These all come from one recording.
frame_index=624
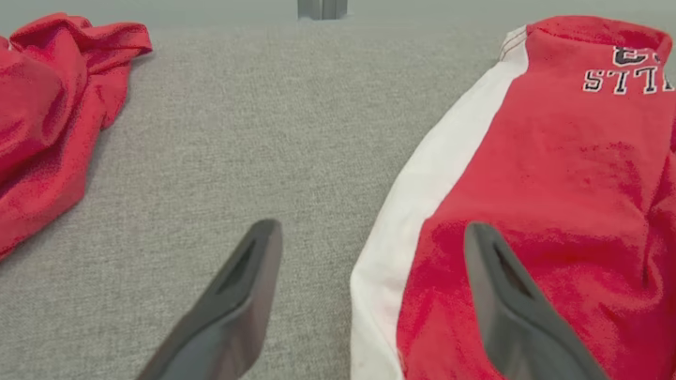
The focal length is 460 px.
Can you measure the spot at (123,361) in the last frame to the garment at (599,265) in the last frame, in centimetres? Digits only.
17.0
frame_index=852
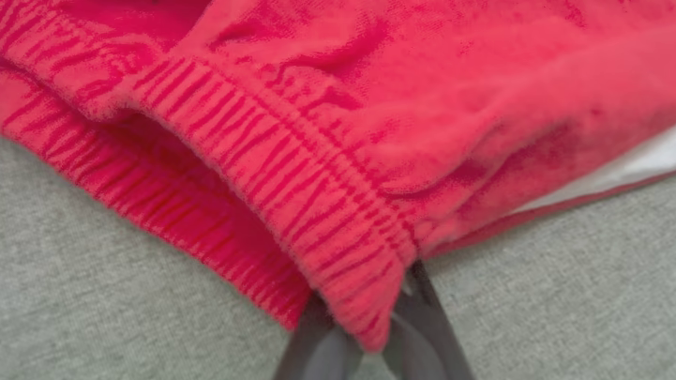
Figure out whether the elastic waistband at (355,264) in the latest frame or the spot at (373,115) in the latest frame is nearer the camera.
elastic waistband at (355,264) in the latest frame
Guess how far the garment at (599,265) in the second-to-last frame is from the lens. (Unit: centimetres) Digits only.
15.6
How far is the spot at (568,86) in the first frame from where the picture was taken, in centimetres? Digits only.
22.9
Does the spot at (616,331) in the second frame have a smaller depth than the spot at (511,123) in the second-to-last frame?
yes
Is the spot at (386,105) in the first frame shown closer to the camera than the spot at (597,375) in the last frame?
no
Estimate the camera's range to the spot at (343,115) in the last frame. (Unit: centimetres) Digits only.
10.0
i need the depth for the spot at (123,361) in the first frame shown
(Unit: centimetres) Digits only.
15.7
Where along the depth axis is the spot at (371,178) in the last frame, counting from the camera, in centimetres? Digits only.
9.3
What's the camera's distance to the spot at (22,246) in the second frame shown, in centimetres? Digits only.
10.1
